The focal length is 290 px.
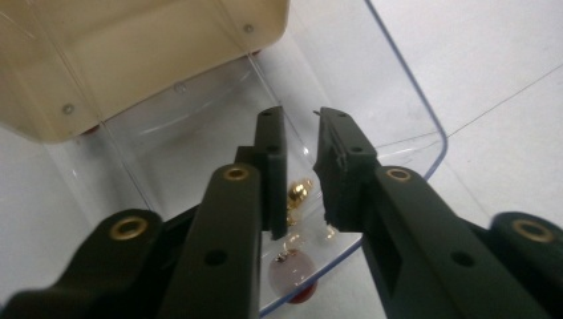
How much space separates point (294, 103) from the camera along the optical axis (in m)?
0.16

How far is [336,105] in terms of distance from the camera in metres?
0.16

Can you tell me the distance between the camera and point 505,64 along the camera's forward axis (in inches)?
6.92

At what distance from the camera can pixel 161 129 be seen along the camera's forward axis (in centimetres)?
14.6

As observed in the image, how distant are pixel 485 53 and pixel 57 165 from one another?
246 mm

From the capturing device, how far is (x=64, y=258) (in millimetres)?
125

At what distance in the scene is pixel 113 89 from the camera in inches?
5.25

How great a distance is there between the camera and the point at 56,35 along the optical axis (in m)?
0.14

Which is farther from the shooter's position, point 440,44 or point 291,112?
point 440,44

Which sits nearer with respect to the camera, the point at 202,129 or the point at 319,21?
the point at 202,129

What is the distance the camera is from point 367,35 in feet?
0.57

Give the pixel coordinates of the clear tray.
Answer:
[425,120]

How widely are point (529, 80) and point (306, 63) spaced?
0.448 feet

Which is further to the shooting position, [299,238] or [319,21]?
[319,21]

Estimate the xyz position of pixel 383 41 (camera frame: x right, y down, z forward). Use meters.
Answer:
(0.062, -0.072, 0.175)

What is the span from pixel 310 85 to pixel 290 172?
0.168 ft

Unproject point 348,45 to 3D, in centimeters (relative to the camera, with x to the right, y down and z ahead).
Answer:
(4.0, -6.8, 17.2)

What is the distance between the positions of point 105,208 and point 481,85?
21.4 centimetres
